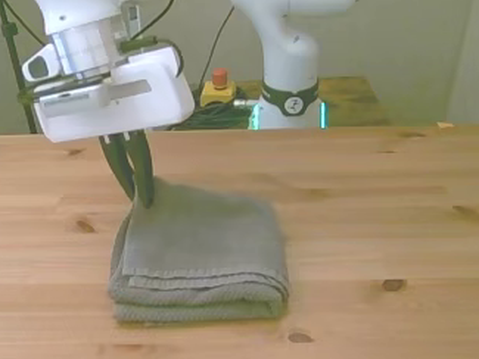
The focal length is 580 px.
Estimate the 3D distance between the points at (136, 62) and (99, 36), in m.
0.048
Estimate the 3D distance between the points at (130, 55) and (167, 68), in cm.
5.0
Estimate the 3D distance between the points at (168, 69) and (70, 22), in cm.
11.4
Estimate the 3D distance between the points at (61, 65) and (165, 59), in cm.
11.7
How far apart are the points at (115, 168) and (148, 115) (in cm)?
9.5
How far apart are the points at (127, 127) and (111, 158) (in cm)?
5.5
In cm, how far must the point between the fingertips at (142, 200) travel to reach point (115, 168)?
5.3
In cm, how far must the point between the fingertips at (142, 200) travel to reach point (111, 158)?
6.6
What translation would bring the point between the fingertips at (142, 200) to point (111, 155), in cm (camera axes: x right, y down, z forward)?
-3.5, -5.6, -2.3
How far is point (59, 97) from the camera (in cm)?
69.3
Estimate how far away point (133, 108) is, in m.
0.650
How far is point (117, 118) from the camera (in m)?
0.665
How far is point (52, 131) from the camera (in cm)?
71.5
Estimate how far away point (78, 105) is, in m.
0.682
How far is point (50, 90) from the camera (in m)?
0.684
